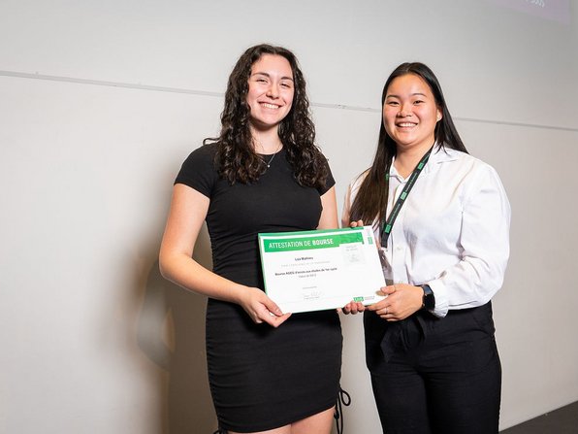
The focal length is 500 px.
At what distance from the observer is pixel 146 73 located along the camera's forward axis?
1940 millimetres

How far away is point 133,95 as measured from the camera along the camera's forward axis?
191 cm

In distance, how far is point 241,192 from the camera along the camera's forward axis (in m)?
1.30

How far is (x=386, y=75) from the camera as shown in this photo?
266 cm

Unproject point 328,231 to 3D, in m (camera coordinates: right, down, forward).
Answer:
(0.11, 0.04, 1.33)

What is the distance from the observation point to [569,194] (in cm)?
345

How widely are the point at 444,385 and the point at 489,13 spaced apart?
2555mm

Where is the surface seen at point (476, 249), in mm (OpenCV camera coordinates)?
(514, 88, 1358)

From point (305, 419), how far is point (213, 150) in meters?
0.77

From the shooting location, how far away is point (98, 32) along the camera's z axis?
184cm

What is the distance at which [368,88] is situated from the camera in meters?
2.59

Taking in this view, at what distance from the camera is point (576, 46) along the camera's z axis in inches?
139

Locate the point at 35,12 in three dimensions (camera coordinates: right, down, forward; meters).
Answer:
(-0.89, -0.72, 1.73)

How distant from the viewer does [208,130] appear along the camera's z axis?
2.09 metres

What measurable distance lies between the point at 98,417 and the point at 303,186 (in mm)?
1214

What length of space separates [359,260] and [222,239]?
0.37 m

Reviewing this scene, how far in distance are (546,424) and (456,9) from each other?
2562 millimetres

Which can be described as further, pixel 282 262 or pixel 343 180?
pixel 343 180

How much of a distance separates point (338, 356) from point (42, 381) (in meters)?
1.10

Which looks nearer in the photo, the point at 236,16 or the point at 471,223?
the point at 471,223

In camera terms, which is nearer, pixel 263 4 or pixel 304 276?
pixel 304 276
